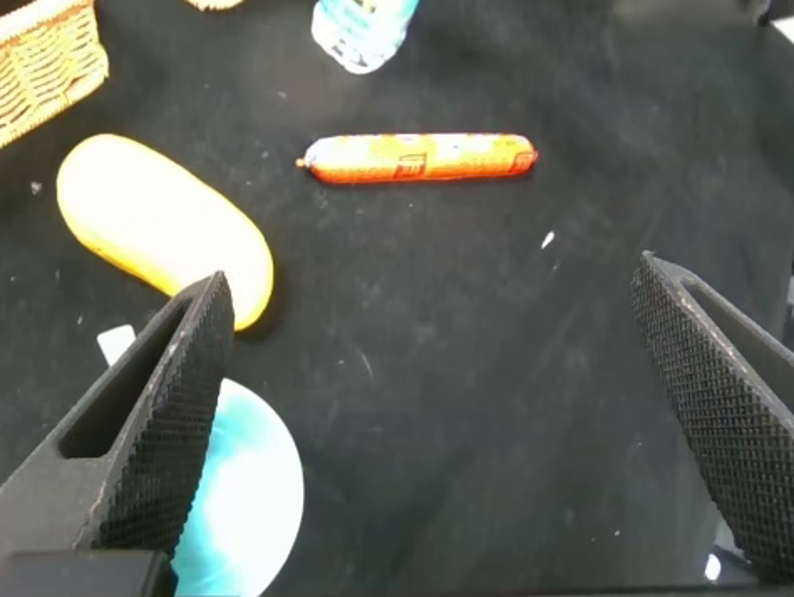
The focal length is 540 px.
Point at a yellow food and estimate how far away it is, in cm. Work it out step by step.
Location: (151, 218)
Edge pixels: (61, 166), (272, 286)
Size in the image = √((272 - 61)² + (286 - 166)²) = 243 px
Actual size ≈ 11.2 cm
Depth = focal length · actual size / size in the image = 540 · 11.2 / 243 = 24.9 cm
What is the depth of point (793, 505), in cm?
7.3
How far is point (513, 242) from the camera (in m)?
0.371
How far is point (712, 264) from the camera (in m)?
0.431
